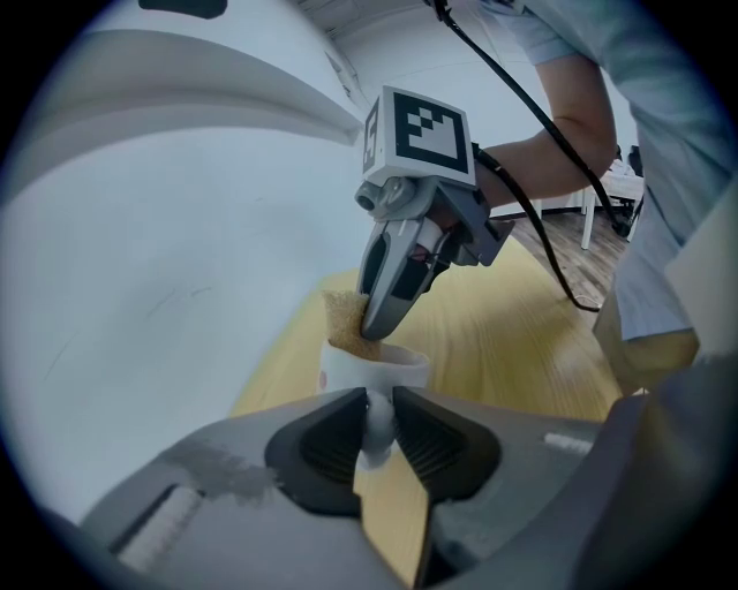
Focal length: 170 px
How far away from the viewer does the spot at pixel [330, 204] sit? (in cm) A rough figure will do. 78
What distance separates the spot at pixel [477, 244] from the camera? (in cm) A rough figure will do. 14
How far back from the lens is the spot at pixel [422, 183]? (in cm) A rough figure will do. 11
